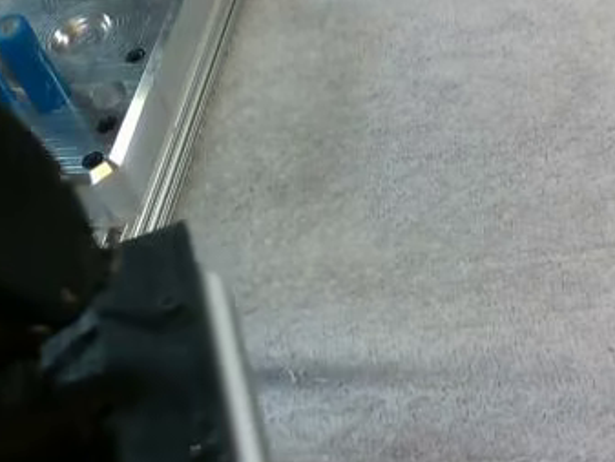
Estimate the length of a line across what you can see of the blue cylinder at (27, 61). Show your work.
True span ~ 4.8 cm
Edges: (2, 19), (56, 108)
Apparent span = sqrt((56 - 2)**2 + (108 - 19)**2) = 104 px
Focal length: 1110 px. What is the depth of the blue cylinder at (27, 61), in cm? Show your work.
Depth = focal length * true span / apparent span = 1110 * 4.8 / 104 = 51.2 cm
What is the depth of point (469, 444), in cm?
41.3
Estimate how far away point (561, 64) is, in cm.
52.0
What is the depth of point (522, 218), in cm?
47.1
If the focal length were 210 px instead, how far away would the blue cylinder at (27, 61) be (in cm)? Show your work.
Depth = focal length * true span / apparent span = 210 * 4.8 / 104 = 9.7 cm
